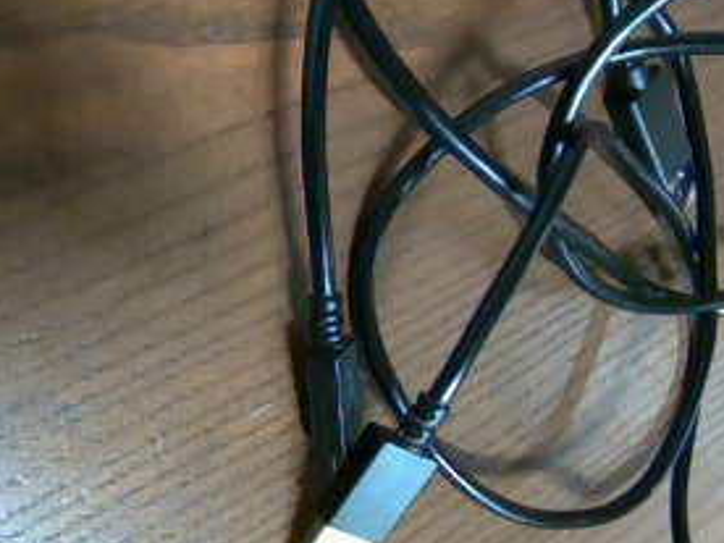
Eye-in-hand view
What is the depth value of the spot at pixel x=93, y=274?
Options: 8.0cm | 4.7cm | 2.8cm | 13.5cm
13.5cm

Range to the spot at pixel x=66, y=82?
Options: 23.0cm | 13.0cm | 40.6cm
13.0cm

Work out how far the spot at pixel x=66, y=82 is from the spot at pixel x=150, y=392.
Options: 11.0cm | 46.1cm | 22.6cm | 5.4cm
5.4cm

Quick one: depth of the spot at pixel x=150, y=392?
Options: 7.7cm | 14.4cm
14.4cm

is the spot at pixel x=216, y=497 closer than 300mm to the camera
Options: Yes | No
Yes

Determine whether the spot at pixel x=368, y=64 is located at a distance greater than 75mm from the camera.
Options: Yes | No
Yes

